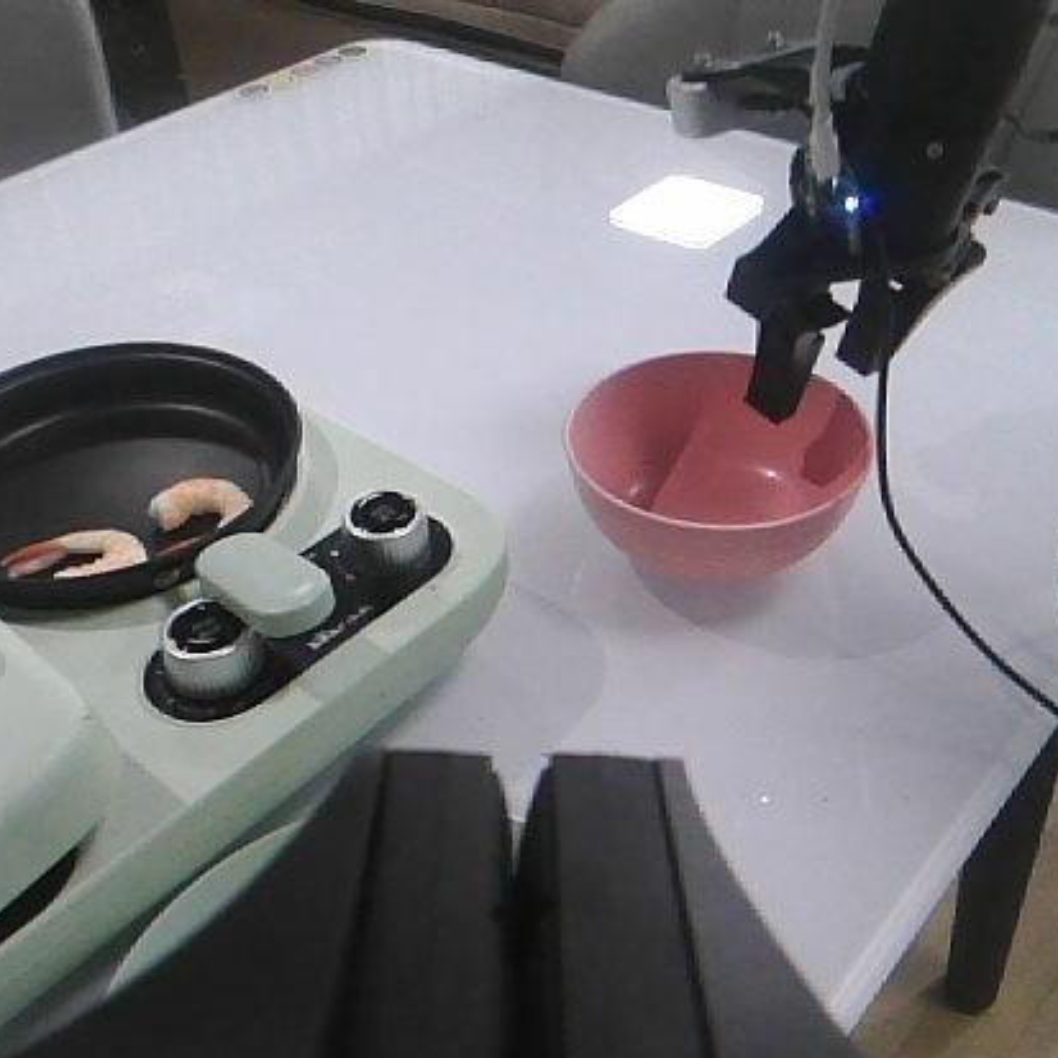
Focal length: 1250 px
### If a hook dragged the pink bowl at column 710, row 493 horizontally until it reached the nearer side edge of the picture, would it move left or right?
Right.

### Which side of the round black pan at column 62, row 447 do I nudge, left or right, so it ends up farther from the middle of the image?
Right.

